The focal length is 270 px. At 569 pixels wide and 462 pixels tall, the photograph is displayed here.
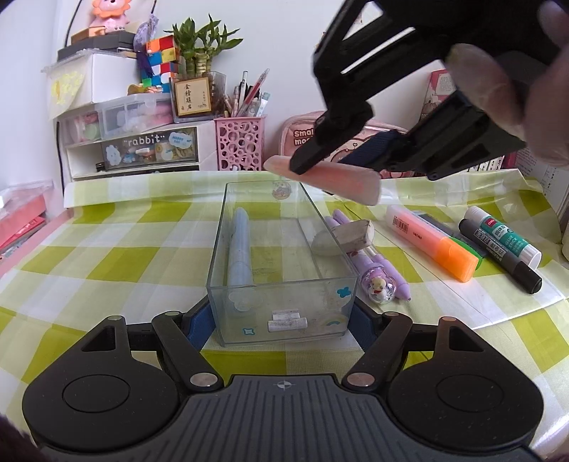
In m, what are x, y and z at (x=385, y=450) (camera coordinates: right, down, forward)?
(0.020, 0.041, 0.036)

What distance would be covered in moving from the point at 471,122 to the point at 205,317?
15.4 centimetres

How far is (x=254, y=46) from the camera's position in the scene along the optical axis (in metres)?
0.367

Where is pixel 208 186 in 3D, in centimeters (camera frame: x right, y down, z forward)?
(-9.3, -6.6, 31.7)

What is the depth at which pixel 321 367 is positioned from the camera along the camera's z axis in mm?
125

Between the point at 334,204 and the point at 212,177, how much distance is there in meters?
0.153

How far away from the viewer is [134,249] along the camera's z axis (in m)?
0.225

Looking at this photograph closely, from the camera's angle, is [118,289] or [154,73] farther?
[154,73]

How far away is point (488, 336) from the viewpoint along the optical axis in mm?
130

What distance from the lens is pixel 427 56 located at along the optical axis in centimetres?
7.3

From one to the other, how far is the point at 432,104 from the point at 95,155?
1.862 feet

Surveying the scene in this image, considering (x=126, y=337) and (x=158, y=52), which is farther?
(x=158, y=52)

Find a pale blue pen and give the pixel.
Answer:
(240, 249)

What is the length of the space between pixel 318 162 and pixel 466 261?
150 millimetres

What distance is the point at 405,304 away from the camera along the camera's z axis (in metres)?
0.166

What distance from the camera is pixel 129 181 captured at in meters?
0.287

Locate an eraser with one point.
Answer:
(343,236)

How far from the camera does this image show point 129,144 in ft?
0.966

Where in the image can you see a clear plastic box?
(280, 269)

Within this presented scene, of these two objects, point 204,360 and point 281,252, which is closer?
point 204,360
